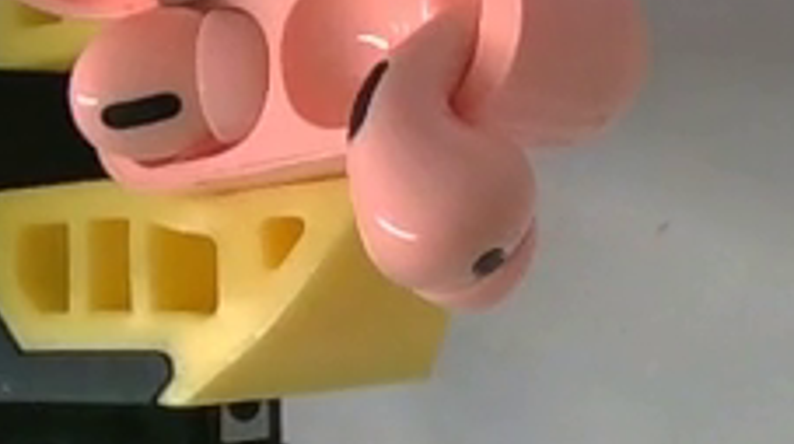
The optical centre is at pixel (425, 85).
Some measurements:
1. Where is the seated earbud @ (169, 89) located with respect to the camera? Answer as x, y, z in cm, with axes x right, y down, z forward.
(-2.5, 0.0, 13.5)
